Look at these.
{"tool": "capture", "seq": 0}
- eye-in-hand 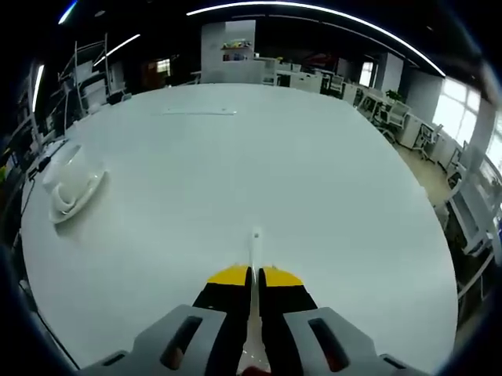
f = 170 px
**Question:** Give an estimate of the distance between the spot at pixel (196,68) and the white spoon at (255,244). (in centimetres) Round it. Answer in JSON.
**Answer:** {"result_cm": 589}

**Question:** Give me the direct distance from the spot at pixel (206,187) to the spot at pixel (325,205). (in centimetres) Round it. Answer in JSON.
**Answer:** {"result_cm": 14}

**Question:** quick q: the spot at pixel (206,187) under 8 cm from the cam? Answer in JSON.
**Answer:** {"result": false}

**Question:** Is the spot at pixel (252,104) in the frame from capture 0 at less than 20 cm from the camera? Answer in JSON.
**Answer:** {"result": false}

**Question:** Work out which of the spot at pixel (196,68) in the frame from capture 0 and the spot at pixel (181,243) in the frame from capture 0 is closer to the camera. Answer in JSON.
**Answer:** {"result": "spot at pixel (181,243) in the frame from capture 0"}

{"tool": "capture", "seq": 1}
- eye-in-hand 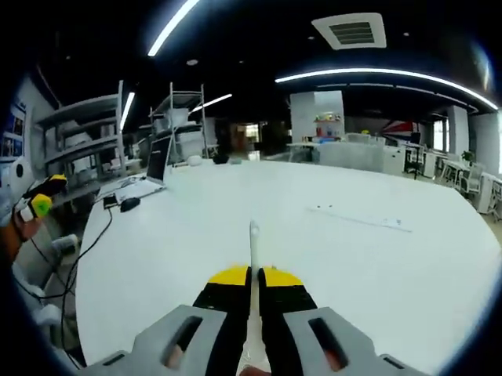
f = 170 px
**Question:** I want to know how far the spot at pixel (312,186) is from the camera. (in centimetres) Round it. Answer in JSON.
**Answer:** {"result_cm": 60}

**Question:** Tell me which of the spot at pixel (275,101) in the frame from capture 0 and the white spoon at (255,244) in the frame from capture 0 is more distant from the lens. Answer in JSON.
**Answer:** {"result": "spot at pixel (275,101) in the frame from capture 0"}

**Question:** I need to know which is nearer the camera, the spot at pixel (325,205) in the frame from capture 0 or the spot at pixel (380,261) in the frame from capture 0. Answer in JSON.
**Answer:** {"result": "spot at pixel (380,261) in the frame from capture 0"}

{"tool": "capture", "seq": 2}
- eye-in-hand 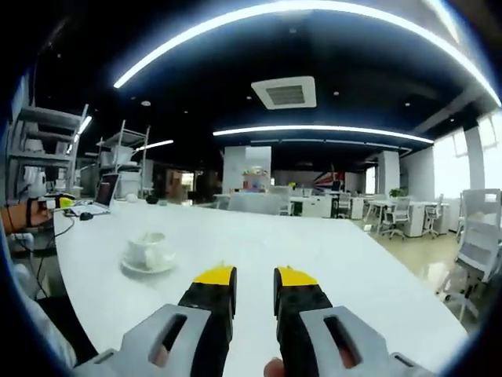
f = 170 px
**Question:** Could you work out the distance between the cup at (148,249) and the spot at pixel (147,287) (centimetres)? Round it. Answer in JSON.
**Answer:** {"result_cm": 8}

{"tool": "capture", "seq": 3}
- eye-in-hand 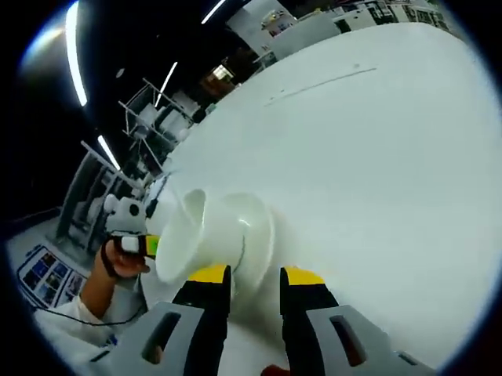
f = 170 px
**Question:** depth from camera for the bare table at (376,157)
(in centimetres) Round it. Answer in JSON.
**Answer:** {"result_cm": 12}

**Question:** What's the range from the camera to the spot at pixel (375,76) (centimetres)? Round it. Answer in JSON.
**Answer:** {"result_cm": 17}

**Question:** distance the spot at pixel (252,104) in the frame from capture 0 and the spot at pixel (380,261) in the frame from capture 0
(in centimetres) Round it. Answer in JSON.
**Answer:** {"result_cm": 48}

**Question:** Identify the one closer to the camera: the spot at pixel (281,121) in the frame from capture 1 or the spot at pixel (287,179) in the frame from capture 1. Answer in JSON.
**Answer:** {"result": "spot at pixel (287,179) in the frame from capture 1"}

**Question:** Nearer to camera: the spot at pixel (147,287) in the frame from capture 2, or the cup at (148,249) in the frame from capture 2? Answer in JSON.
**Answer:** {"result": "spot at pixel (147,287) in the frame from capture 2"}

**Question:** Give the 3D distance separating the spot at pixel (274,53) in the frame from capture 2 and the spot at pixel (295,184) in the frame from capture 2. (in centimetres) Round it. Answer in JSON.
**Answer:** {"result_cm": 397}

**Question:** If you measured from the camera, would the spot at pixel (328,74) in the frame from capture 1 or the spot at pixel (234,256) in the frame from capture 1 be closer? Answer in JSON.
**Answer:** {"result": "spot at pixel (234,256) in the frame from capture 1"}

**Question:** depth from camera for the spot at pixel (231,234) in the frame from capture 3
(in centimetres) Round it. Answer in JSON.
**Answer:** {"result_cm": 14}

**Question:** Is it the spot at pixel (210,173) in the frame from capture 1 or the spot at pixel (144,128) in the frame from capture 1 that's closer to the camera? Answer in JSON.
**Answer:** {"result": "spot at pixel (210,173) in the frame from capture 1"}

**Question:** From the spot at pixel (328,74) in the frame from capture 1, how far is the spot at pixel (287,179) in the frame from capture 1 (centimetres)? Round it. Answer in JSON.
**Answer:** {"result_cm": 421}

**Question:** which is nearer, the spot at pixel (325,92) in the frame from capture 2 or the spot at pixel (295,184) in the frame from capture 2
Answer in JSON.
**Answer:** {"result": "spot at pixel (325,92) in the frame from capture 2"}

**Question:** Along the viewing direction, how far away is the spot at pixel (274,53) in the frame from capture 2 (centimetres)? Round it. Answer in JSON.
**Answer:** {"result_cm": 157}

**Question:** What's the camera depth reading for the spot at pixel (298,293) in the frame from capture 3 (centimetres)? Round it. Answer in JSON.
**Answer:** {"result_cm": 7}

